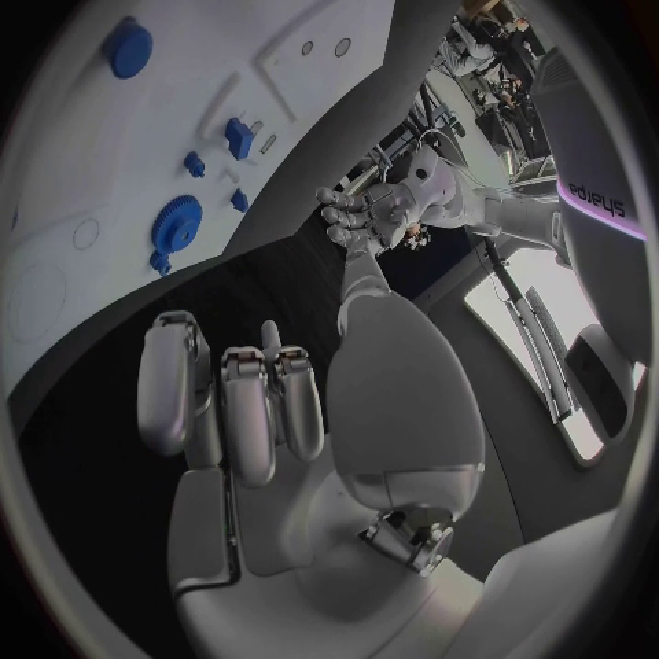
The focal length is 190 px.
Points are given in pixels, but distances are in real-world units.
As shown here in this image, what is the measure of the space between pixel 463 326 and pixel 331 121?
93.97 inches

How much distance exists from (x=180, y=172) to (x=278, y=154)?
5.86 inches

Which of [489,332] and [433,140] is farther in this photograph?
[489,332]

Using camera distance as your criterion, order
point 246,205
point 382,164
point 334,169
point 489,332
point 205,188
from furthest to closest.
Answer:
1. point 489,332
2. point 382,164
3. point 334,169
4. point 246,205
5. point 205,188

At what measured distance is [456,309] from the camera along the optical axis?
6.984 feet

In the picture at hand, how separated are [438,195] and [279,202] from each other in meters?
0.33

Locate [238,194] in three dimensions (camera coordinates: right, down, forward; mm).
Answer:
(-118, -148, 211)

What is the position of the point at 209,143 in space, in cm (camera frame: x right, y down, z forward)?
(-10.4, -13.4, 11.5)

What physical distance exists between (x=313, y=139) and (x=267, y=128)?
5.91 inches

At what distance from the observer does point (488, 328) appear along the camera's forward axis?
1.51 meters

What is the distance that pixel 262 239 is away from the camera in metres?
0.49

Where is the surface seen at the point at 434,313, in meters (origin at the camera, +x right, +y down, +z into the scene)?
(1.621, -0.183, 2.446)

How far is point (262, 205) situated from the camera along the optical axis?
322mm

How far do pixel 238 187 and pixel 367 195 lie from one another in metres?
0.19

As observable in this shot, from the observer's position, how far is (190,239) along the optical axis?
0.542 feet

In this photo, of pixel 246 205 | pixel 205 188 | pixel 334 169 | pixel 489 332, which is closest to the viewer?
pixel 205 188

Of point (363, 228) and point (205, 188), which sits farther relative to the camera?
point (363, 228)

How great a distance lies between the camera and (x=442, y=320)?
223.5 centimetres

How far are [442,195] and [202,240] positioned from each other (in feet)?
1.30

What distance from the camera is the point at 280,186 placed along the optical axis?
12.52 inches

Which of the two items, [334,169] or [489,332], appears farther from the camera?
[489,332]

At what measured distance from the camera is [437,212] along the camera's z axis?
0.29m

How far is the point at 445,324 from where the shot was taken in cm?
216.2
